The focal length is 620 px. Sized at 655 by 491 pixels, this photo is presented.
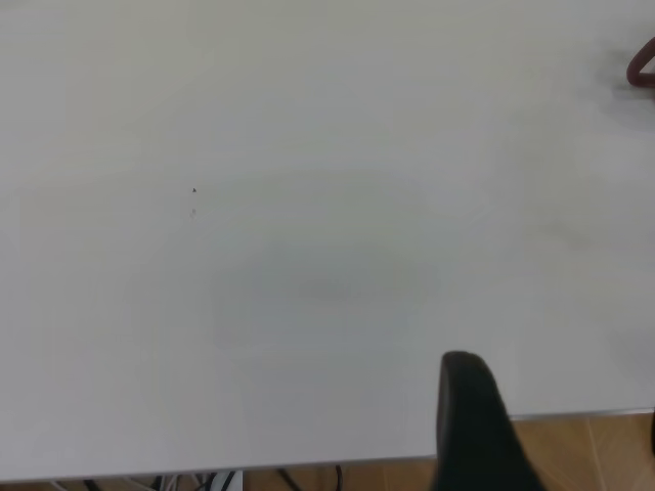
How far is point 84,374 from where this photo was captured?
1.595ft

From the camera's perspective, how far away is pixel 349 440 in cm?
46.0

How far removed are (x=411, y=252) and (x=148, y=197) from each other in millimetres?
233

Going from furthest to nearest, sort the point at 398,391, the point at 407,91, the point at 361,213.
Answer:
the point at 407,91
the point at 361,213
the point at 398,391

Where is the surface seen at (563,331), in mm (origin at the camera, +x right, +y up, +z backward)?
(177, -61, -489)

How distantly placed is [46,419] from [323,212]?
269 millimetres

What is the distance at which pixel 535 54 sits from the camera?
0.603 meters

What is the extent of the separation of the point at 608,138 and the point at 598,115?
26mm

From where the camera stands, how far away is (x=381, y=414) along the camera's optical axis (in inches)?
18.37

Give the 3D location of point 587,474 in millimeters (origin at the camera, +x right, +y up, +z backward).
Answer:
(643, -563, -1609)

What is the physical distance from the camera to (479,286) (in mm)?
507

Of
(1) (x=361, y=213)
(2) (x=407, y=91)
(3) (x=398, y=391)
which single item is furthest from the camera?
(2) (x=407, y=91)

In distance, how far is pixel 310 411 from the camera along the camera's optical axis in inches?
18.47

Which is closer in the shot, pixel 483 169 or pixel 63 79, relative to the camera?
pixel 483 169

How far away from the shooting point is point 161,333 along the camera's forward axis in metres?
0.498

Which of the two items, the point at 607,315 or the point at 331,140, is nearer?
the point at 607,315

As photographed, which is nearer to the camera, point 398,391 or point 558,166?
point 398,391

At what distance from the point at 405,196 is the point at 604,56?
0.244m

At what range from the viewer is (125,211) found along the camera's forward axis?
54.5 cm

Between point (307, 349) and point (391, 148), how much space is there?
199mm

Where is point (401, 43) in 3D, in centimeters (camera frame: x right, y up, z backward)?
(6.5, 20.5, -61.5)

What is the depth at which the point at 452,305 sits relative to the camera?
0.501m
